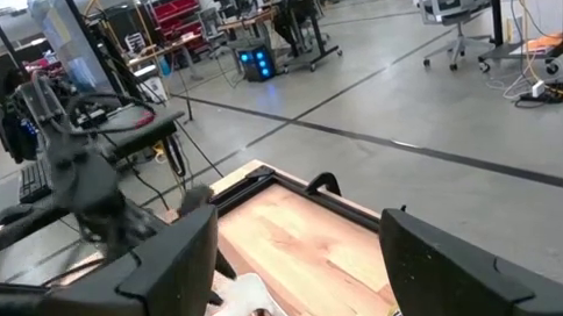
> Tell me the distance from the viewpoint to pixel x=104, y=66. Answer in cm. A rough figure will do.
I'd estimate 108 cm.
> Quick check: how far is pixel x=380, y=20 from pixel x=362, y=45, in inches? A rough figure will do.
Approximately 39 in.
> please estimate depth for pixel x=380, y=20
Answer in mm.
Depth: 5952 mm.
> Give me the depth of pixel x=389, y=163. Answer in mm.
The camera is 2559 mm from pixel x=389, y=163.
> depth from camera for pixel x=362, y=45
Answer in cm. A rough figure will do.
I'd estimate 529 cm.
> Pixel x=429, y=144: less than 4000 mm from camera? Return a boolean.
True
